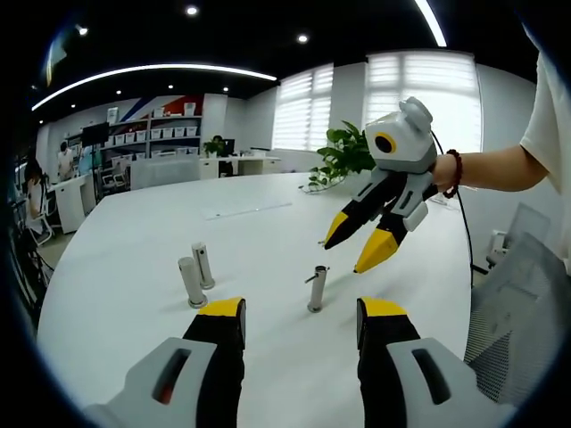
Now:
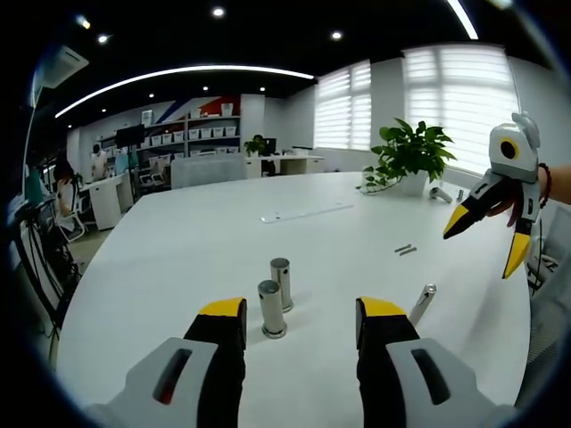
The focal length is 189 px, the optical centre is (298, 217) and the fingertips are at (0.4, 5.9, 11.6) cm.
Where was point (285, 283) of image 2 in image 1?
[203, 264]
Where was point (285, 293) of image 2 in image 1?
[206, 274]
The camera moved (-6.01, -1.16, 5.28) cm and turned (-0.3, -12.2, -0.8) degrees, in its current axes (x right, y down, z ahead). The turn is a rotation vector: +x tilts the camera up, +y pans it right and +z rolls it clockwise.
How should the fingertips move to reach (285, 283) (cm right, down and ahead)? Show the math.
Same point in image 1: (203, 264)
Lens distortion: too large to triangulate
Depth by eye ≈ 18.7 cm
Right of the camera ≈ -1.4 cm
Down from the camera ≈ 6.9 cm
From the fingertips = (right, down, depth) − fingertips = (-1.4, 6.9, 18.7) − (0.4, 5.9, 11.6) = (-1.8, 1.0, 7.1) cm
Between the fingers? no
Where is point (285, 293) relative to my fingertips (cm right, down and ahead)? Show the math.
Same point in image 1: (206, 274)
Lens distortion: too large to triangulate
Depth by eye ≈ 19.4 cm
Right of the camera ≈ -1.4 cm
Down from the camera ≈ 8.3 cm
From the fingertips = (right, down, depth) − fingertips = (-1.4, 8.3, 19.4) − (0.4, 5.9, 11.6) = (-1.8, 2.4, 7.8) cm
Between the fingers? no
